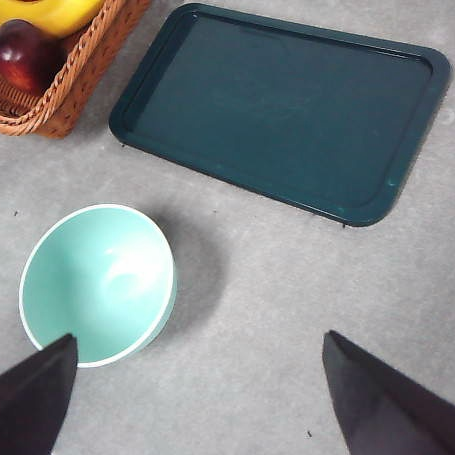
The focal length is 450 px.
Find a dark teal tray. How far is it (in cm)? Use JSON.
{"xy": [282, 105], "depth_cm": 38.9}
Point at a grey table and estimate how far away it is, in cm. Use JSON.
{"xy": [272, 301], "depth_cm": 33.8}
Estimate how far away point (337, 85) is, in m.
0.38
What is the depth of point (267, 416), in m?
0.31
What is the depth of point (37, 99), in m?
0.47
